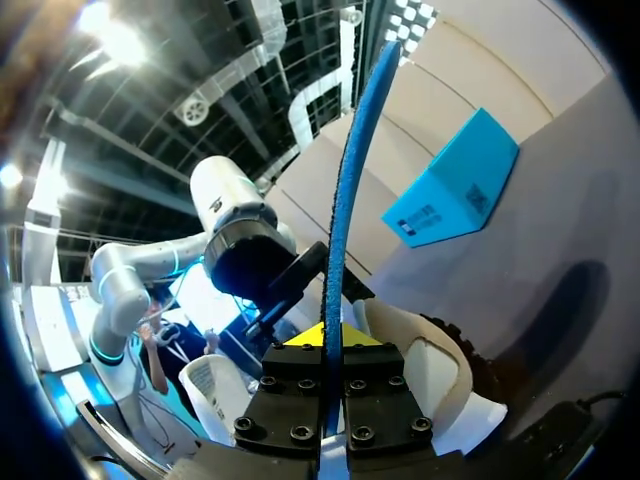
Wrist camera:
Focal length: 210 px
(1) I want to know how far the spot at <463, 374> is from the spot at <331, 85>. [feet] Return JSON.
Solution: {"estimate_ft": 18.5}
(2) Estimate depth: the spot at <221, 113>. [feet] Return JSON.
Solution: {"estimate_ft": 10.8}
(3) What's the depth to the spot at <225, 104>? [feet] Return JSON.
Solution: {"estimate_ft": 10.3}
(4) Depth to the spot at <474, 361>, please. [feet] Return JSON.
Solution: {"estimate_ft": 0.4}
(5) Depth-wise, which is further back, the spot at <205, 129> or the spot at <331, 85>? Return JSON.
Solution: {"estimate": "spot at <331, 85>"}
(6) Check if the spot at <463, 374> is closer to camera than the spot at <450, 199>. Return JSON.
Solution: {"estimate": true}
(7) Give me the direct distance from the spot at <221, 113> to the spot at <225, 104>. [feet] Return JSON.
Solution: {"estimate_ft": 0.8}
